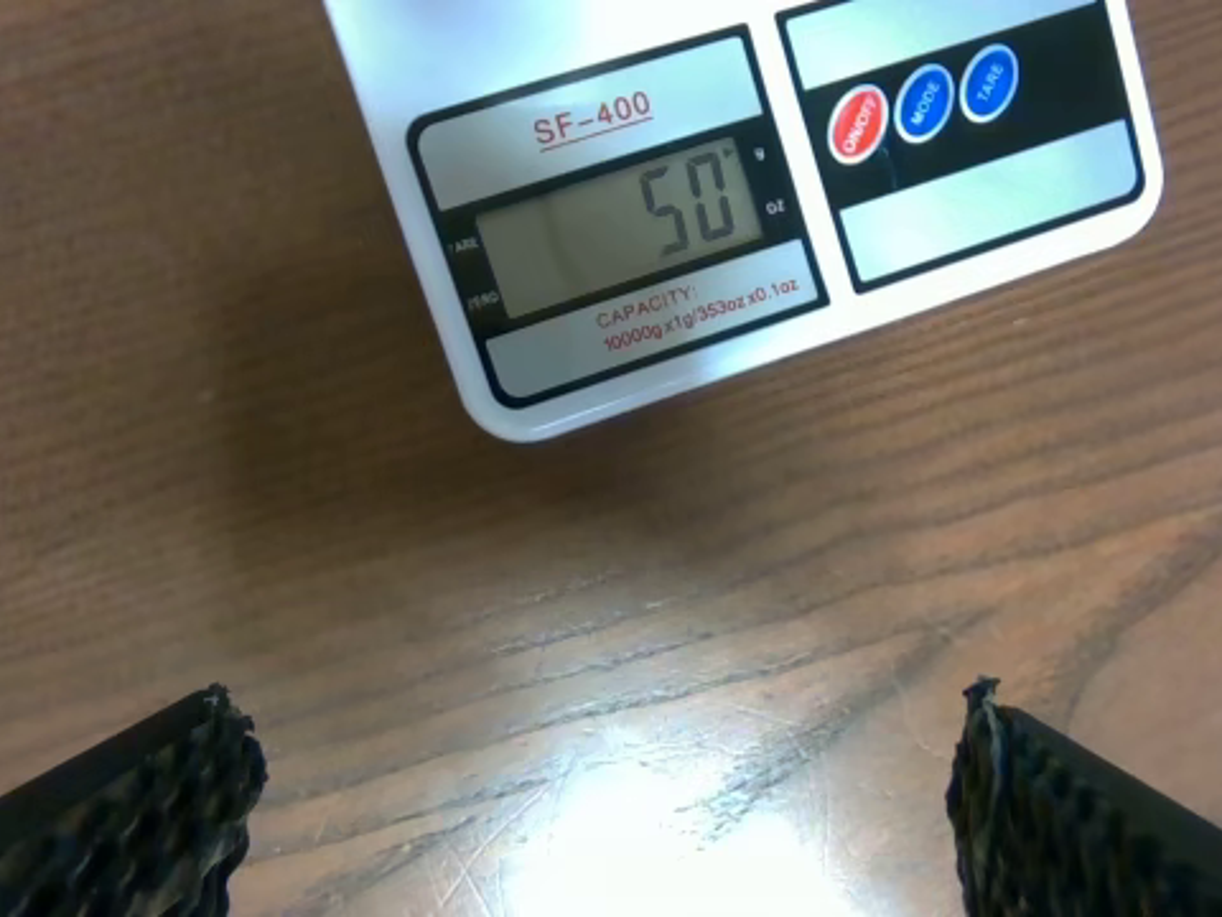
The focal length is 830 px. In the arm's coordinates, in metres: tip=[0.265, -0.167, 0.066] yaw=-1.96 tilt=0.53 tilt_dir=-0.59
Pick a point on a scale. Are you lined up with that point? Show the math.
Scale: pixel (703, 182)
Going straight down, the gripper lands at: (565, 651)
Error right in the image ≈ 0.024 m
Error up in the image ≈ 0.089 m
Image right, in the arm's axes = (cos(yaw), sin(yaw)) = (cos(-1.96), sin(-1.96)) = (-0.379, -0.925)
Image up, in the arm's axes = (-sin(yaw), cos(yaw)) = (0.925, -0.379)
Move = error right × image right + error up × image up = 0.024 × (-0.379, -0.925) + 0.089 × (0.925, -0.379) = (0.073, -0.056) m
New position = tip + move = (0.265, -0.167) + (0.073, -0.056) = (0.338, -0.223) m
Distance to move = √(0.073² + (-0.056)²) = 0.092 m
Lined up (within 0.02 m)? 0.092 ≥ 0.02, so no
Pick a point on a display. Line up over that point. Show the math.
Display: pixel (665, 212)
Going straight down, the gripper lands at: (565, 651)
Error right in the image ≈ 0.017 m
Error up in the image ≈ 0.084 m
Image right, in the arm's axes = (cos(yaw), sin(yaw)) = (cos(-1.96), sin(-1.96)) = (-0.379, -0.925)
Image up, in the arm's axes = (-sin(yaw), cos(yaw)) = (0.925, -0.379)
Move = error right × image right + error up × image up = 0.017 × (-0.379, -0.925) + 0.084 × (0.925, -0.379) = (0.071, -0.048) m
New position = tip + move = (0.265, -0.167) + (0.071, -0.048) = (0.336, -0.215) m
Distance to move = √(0.071² + (-0.048)²) = 0.086 m
Lined up already (within 0.02 m)? 0.086 ≥ 0.02, so no
